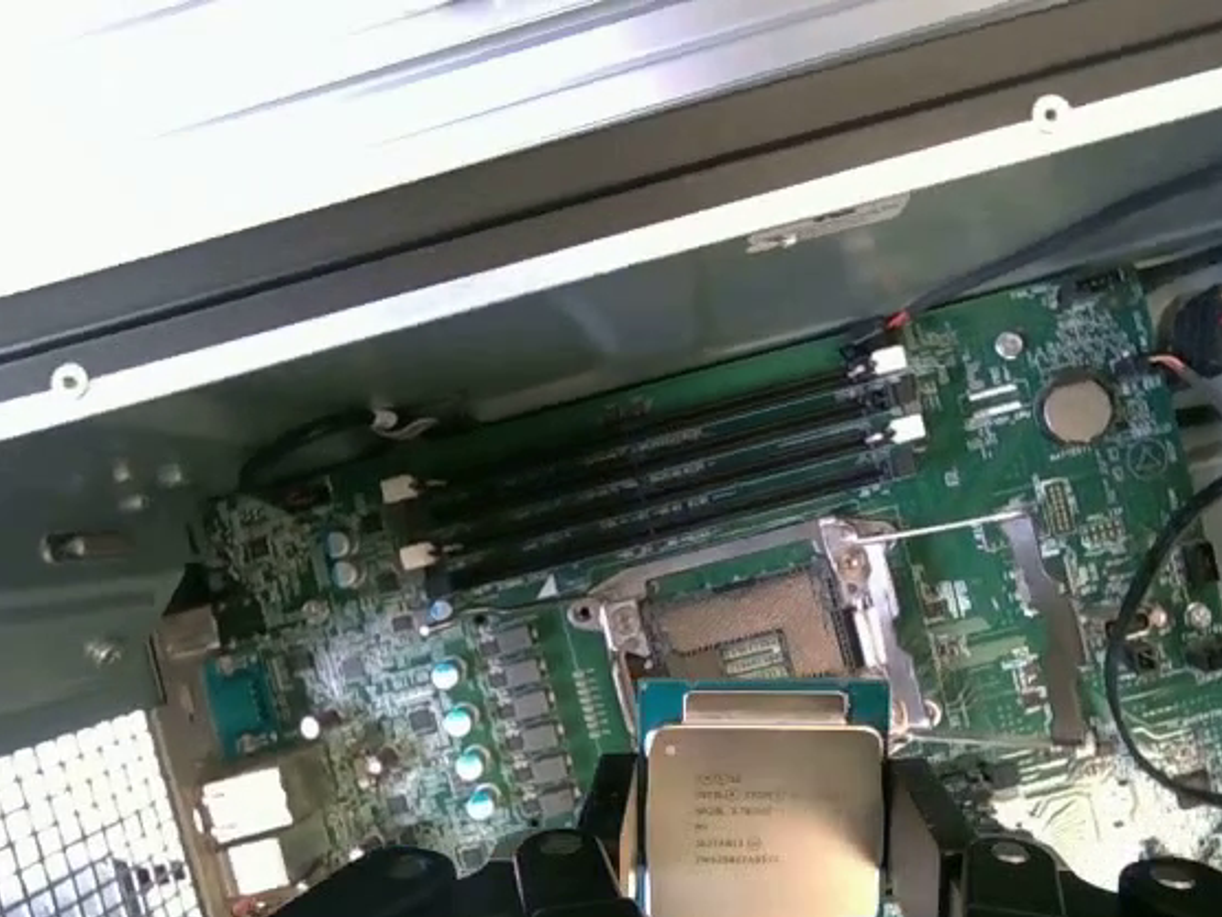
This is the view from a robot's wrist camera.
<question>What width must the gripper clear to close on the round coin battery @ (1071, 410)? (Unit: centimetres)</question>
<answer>Around 2.3 centimetres</answer>
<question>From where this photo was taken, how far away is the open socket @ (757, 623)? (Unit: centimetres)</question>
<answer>Around 26.4 centimetres</answer>
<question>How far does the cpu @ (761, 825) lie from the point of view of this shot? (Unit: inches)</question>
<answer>Around 5.4 inches</answer>
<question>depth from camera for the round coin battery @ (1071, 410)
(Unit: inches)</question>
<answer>Around 10.3 inches</answer>
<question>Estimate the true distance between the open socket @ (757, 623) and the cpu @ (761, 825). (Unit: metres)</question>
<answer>Around 0.129 metres</answer>
